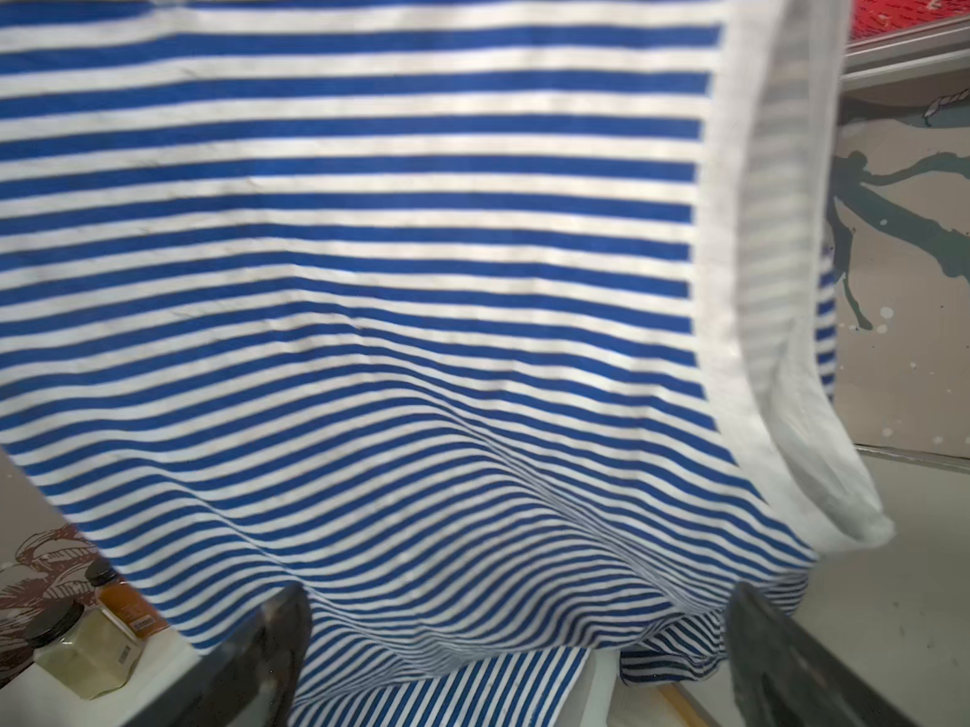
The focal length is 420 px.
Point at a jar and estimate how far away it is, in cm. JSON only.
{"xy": [86, 651], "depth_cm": 43.8}
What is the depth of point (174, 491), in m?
0.154
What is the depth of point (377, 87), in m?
0.095
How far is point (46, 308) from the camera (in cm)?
12.1
